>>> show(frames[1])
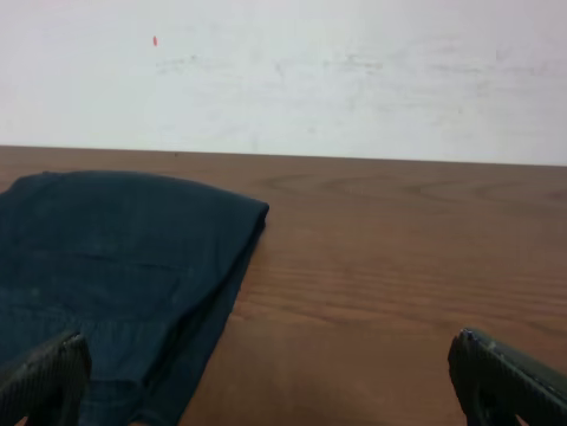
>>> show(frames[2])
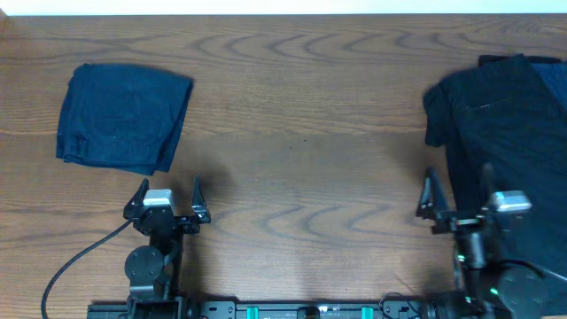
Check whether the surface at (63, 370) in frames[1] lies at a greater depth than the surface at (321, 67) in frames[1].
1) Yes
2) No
2)
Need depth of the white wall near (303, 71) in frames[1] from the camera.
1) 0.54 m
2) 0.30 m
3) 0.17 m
1)
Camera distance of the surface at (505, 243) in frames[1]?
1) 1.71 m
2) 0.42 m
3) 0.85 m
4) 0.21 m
2)
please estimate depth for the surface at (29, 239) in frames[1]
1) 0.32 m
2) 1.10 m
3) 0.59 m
1)
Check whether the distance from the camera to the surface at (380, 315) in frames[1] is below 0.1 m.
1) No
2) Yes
1)
